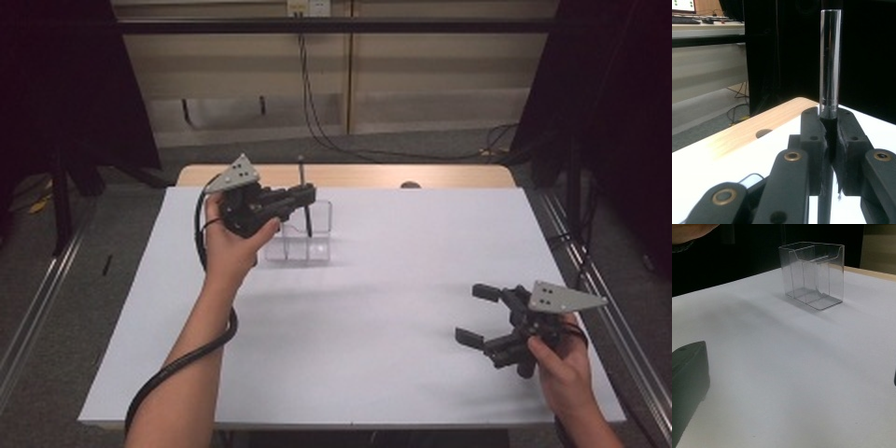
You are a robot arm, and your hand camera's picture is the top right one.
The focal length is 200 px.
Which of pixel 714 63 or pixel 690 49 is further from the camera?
pixel 714 63

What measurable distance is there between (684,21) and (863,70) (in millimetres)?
1238

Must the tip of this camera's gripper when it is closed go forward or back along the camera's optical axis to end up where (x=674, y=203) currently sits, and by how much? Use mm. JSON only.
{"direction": "forward", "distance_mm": 178}

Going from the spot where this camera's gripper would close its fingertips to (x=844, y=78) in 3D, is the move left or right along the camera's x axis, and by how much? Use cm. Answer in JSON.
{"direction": "right", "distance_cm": 34.6}

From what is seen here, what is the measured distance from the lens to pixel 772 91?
161.3cm

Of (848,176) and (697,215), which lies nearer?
(697,215)

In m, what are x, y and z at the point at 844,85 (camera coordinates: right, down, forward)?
(0.373, -0.165, 1.218)

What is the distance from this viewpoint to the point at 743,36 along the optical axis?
1.23m

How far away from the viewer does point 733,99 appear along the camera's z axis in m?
2.14

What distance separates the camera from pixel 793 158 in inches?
2.72

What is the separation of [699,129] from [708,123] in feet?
0.32

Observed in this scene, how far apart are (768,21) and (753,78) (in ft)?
1.29

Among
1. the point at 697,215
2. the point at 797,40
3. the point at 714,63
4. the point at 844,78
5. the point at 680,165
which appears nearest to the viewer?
the point at 697,215

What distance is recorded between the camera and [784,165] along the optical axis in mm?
65

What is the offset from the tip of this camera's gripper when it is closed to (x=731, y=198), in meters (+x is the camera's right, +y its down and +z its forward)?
(-0.036, 0.016, -0.055)

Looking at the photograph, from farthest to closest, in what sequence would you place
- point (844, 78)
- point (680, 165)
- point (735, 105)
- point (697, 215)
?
point (735, 105) > point (844, 78) > point (680, 165) > point (697, 215)

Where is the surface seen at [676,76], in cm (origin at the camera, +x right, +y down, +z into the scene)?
(-71.2, -24.0, 143.2)

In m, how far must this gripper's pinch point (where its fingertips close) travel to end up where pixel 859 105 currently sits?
1.16

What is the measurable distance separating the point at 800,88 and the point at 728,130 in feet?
3.41

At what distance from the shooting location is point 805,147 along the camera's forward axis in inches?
2.98

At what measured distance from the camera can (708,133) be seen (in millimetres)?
1646

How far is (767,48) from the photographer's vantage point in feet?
4.66

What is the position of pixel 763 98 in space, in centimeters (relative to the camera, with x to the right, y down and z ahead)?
(-15.1, -10.6, 160.9)

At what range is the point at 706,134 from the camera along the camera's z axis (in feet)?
5.35

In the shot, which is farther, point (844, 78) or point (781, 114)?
point (844, 78)

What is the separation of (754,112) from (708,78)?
0.44 meters

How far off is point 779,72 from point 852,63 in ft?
1.94
